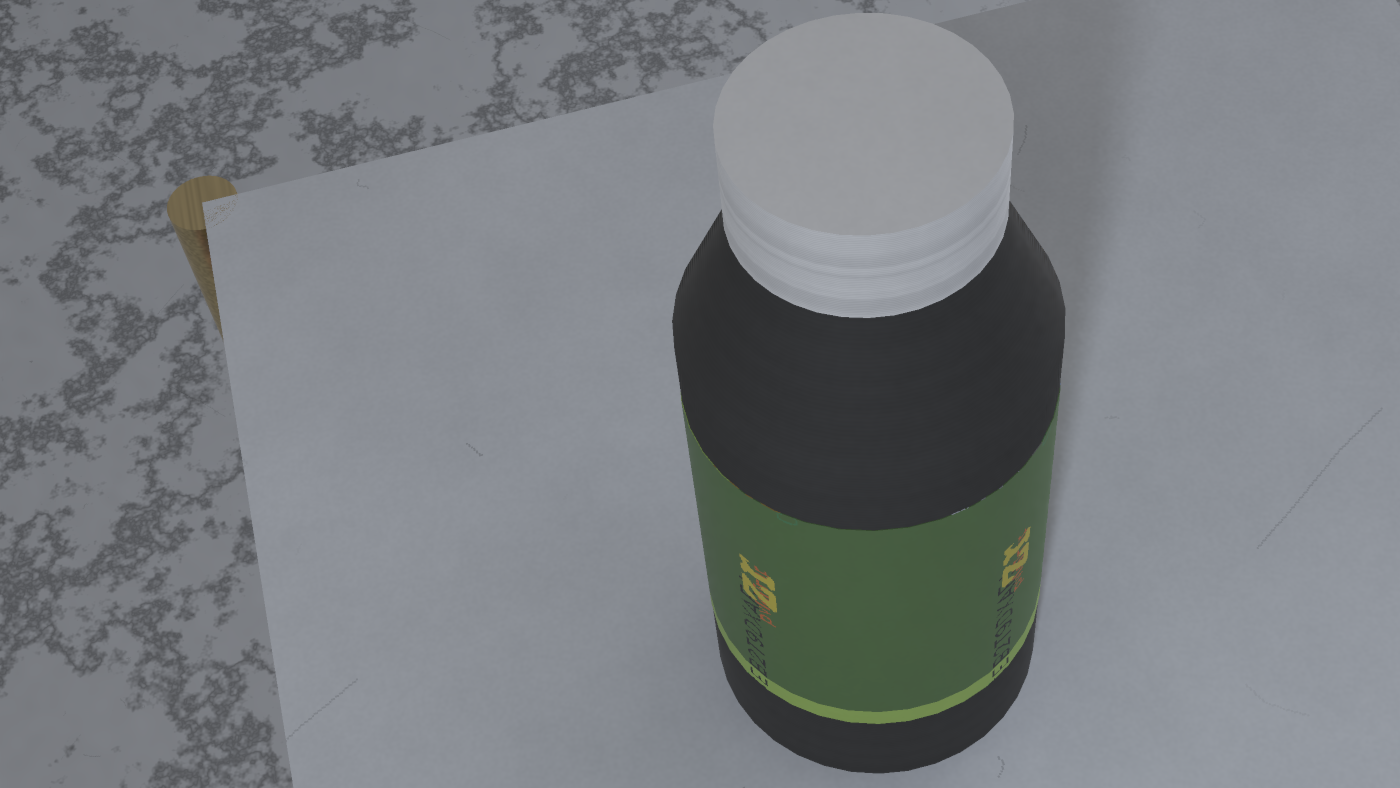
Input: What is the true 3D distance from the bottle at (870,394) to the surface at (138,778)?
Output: My estimate is 162.7 cm.
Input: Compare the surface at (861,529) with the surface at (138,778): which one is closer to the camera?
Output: The surface at (861,529) is nearer the lens.
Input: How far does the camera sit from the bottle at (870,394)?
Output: That's 22.0 cm.
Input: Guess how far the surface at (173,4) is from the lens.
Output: About 227.3 cm from the camera.
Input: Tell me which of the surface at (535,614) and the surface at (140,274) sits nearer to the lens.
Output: The surface at (535,614) sits closer.
